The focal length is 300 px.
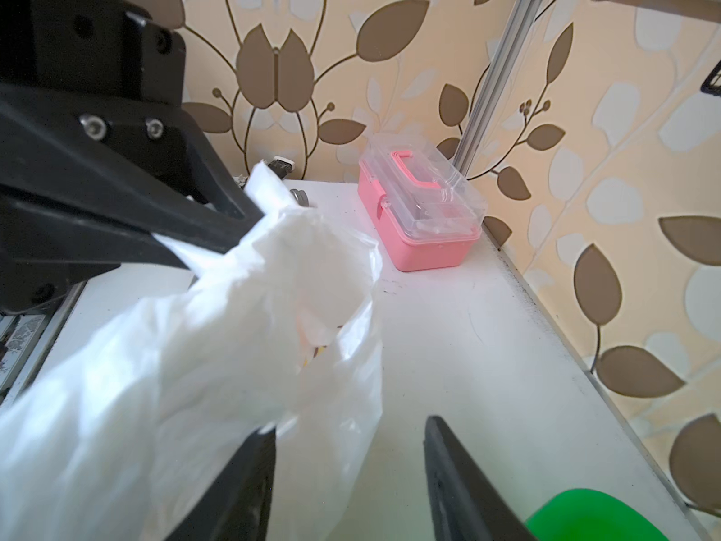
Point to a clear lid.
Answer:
[417, 211]

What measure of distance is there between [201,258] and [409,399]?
0.35 meters

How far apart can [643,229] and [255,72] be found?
2.205 feet

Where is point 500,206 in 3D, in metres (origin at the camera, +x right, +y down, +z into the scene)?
(0.278, -0.120, 0.619)

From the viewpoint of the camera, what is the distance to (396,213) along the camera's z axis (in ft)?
1.68

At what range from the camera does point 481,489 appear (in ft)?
0.22

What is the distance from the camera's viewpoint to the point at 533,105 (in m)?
0.55

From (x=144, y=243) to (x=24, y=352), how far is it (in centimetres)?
40.4

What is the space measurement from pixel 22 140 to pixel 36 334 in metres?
0.41

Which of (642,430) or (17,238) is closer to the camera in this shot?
(17,238)

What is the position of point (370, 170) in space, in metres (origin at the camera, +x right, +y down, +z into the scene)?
(0.018, -0.182, 0.590)

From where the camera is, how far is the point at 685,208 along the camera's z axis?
1.195 feet

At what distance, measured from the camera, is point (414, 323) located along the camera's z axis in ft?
1.54

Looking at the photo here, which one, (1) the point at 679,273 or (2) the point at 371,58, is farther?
(2) the point at 371,58

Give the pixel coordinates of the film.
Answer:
[189,365]

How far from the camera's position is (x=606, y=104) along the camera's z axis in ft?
1.41

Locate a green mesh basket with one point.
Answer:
[596, 515]

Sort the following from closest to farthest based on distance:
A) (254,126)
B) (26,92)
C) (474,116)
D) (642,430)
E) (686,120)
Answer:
(26,92)
(686,120)
(642,430)
(254,126)
(474,116)

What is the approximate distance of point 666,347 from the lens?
15.37 inches

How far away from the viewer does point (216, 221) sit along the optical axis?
9.4 cm
